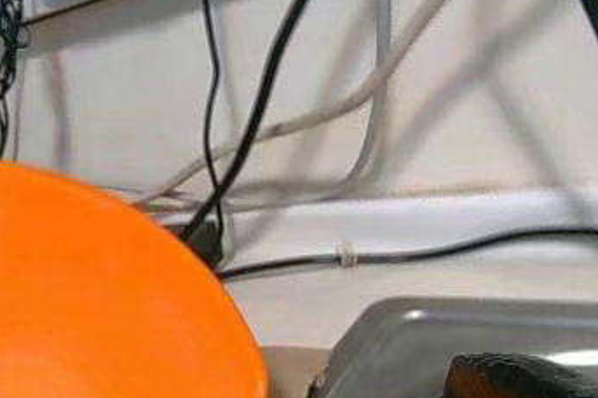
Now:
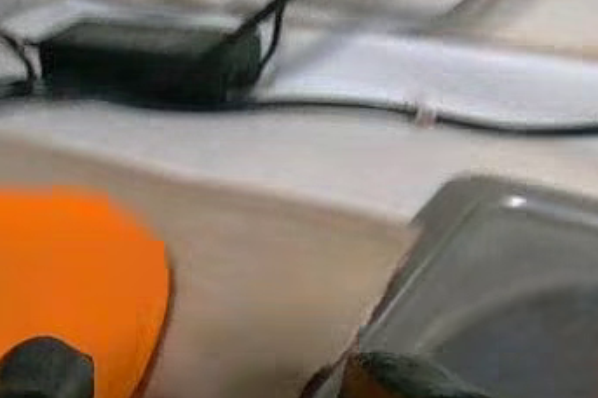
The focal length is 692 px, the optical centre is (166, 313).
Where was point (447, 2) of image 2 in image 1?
[342, 174]
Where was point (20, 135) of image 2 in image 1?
hidden
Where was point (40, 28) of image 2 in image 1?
hidden
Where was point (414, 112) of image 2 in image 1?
[340, 258]
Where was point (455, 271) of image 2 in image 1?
[369, 375]
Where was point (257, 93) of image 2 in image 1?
[223, 266]
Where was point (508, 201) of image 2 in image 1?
[410, 314]
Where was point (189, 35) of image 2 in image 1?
hidden
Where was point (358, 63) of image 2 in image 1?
[293, 229]
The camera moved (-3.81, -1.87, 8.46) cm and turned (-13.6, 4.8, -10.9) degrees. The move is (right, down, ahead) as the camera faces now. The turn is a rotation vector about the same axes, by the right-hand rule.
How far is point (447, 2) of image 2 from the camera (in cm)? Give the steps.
Match in image 1: (342, 174)
Lens distortion: small
Without the rotation = (342, 174) rotated by (13.6, -4.8, 10.9) degrees = (332, 30)
Disparity in x = 332 − 447 = -115 px
Pixels from centre = 332 − 166 = 166 px
Depth = (focal length × move right − pixels from centre × move ahead) ÷ disparity = (692 × (-3.81) − 166 × 8.46) ÷ (-115) = (-2636.52 − 1404.36) ÷ (-115) = -4040.88 ÷ (-115) = 35.1 cm
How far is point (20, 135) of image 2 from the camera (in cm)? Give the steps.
Match in image 1: hidden, so can't triangulate
Estimated depth ≈ 40.0 cm
